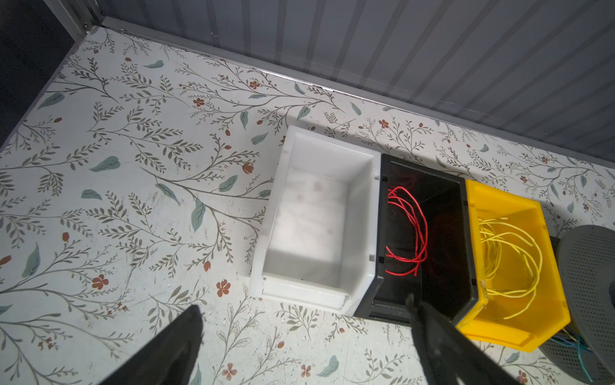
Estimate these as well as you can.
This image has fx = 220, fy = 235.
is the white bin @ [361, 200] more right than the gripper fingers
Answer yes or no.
yes
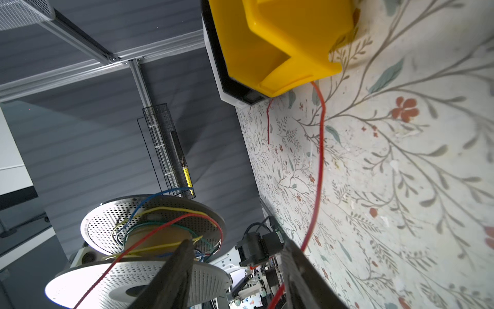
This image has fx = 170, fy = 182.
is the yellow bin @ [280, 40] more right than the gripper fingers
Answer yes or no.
yes
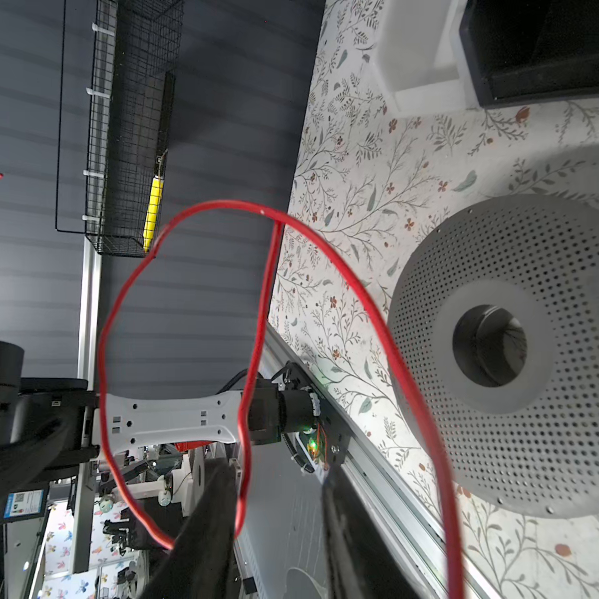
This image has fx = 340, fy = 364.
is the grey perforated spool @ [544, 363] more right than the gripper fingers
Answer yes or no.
yes
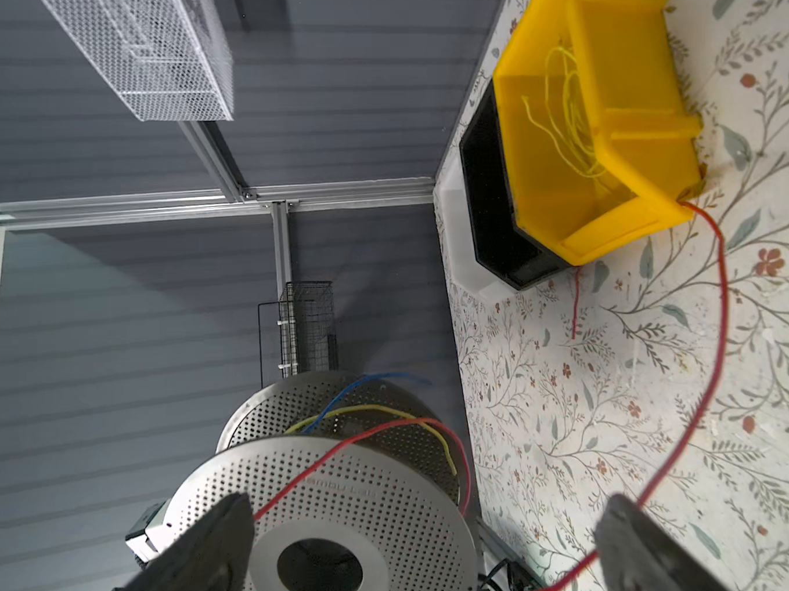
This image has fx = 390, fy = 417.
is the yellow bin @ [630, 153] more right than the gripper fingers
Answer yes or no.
yes
